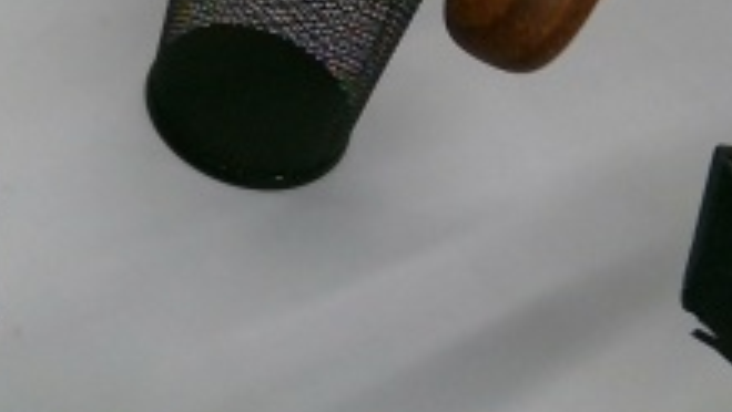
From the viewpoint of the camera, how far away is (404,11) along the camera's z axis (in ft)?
0.709

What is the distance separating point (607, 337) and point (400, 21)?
149 millimetres

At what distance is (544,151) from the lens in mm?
338

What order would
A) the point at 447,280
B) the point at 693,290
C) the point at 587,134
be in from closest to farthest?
the point at 693,290 → the point at 447,280 → the point at 587,134

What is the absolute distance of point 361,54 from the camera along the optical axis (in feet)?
0.729

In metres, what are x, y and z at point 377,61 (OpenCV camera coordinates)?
(0.003, -0.047, 0.232)

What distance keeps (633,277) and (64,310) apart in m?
0.224

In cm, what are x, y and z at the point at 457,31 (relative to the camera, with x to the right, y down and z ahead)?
(2.0, -3.8, 16.0)

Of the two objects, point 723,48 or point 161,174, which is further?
point 723,48

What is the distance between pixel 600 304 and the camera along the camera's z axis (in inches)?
11.65

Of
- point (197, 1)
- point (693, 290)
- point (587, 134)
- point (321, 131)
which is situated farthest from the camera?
point (587, 134)

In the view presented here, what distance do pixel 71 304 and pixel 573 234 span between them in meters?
0.203

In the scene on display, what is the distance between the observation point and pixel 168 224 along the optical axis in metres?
0.241

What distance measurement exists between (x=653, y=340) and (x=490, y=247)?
72mm

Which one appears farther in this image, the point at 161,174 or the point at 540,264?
the point at 540,264

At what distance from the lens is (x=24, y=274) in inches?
8.33

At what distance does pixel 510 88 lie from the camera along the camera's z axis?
35.7 centimetres

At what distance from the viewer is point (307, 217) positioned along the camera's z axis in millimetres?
266

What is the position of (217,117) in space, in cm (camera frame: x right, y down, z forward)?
(-5.1, -3.0, 24.2)

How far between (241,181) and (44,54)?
0.091 m

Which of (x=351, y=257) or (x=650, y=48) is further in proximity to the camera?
(x=650, y=48)

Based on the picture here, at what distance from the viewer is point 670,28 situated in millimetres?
452

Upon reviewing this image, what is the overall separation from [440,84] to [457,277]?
10.4 cm
